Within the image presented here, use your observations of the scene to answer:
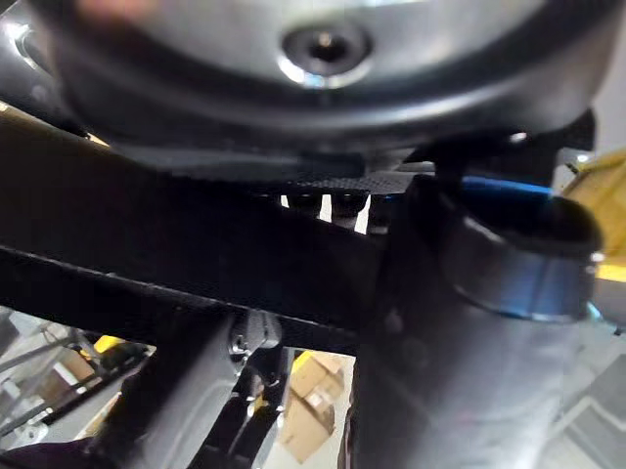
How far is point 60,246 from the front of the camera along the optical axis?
83 mm

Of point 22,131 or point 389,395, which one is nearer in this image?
point 389,395

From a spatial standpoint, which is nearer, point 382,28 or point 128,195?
point 382,28

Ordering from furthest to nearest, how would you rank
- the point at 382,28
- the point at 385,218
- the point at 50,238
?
the point at 385,218 > the point at 50,238 > the point at 382,28

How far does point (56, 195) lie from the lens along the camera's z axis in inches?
3.46

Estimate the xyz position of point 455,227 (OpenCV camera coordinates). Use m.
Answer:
(0.020, -0.004, 0.045)

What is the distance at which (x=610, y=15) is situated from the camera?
0.034 m

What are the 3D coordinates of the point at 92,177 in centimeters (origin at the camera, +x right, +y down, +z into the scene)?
(-7.4, -2.3, 9.3)

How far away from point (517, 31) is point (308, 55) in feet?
0.087

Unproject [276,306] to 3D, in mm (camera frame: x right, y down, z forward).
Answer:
(-16, 19, 96)

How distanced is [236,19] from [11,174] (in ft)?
0.315

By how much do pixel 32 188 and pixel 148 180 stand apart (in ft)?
0.102

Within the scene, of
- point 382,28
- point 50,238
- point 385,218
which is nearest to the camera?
point 382,28

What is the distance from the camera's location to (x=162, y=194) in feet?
0.321

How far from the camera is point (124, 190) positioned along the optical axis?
0.095 m

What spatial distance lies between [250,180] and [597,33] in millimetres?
61

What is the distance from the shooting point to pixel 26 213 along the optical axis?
0.275 feet

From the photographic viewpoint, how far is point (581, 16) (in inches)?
1.36

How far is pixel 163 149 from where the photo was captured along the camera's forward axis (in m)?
0.053

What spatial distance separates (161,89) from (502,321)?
61mm

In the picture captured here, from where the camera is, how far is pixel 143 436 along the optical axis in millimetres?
97

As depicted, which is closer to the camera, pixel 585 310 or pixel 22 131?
pixel 585 310

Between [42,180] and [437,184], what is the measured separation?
11.2 centimetres
